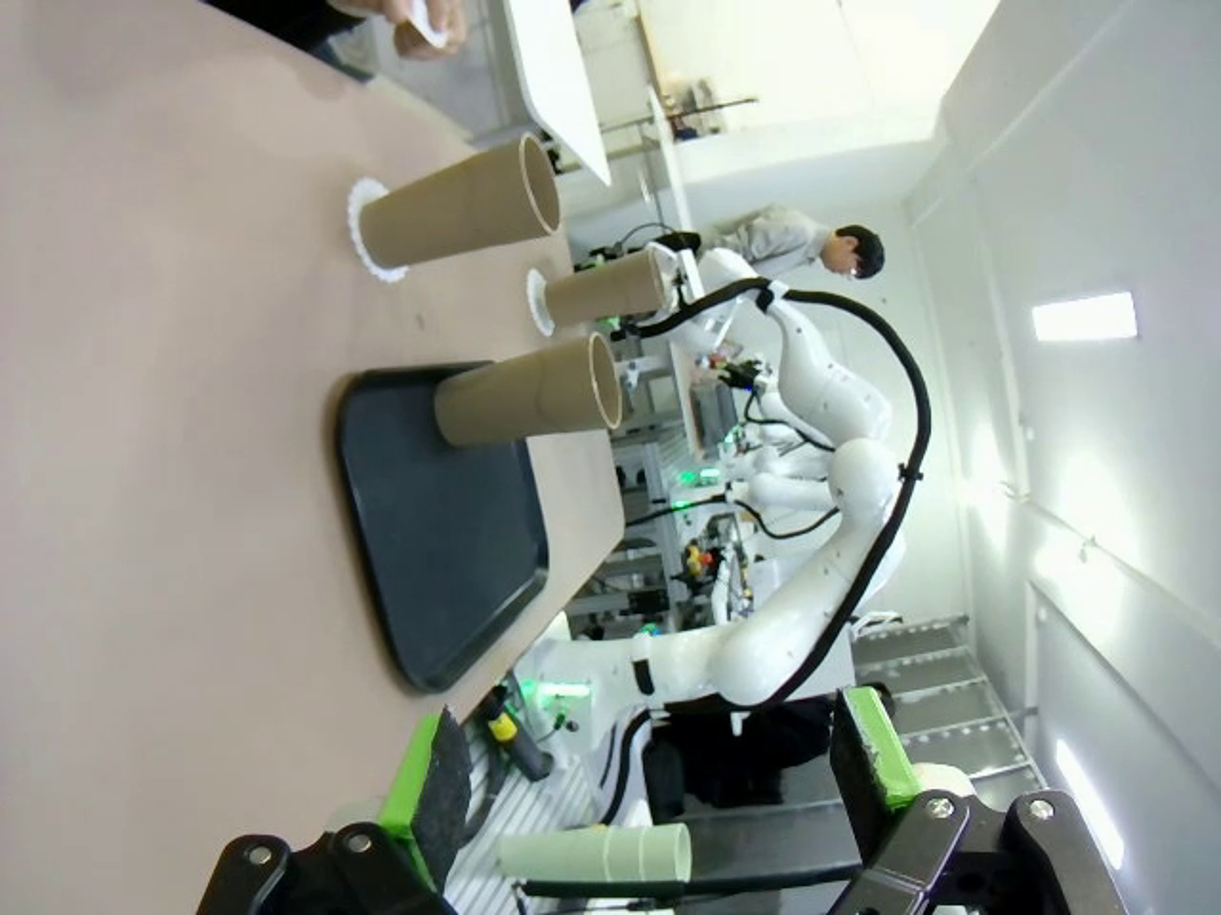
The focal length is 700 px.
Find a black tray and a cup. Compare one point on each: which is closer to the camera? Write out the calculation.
Black tray: at (447, 519), depth ≈ 61.6 cm
Cup: at (498, 199), depth ≈ 50.2 cm
Depths: 50.2 < 61.6
Answer: cup
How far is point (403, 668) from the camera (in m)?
0.490
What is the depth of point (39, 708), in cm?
21.8
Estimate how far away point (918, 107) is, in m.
3.505
